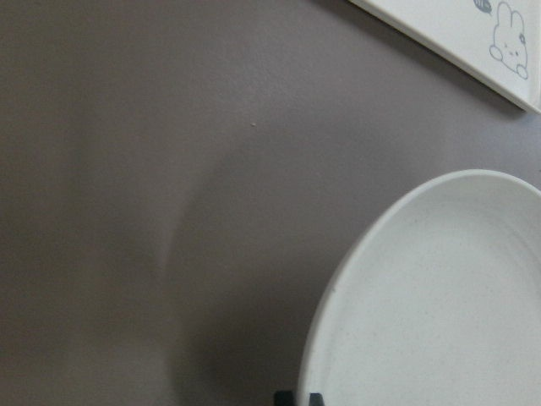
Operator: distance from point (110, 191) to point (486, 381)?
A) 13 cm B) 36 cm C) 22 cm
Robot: C
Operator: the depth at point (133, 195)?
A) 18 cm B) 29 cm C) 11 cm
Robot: A
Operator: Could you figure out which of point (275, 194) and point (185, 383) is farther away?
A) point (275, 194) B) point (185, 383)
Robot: A
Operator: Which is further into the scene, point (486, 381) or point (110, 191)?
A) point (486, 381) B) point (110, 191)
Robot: A
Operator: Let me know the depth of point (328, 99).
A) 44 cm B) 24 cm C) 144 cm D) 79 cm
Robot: B
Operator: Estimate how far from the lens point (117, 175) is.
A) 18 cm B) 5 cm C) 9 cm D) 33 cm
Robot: A
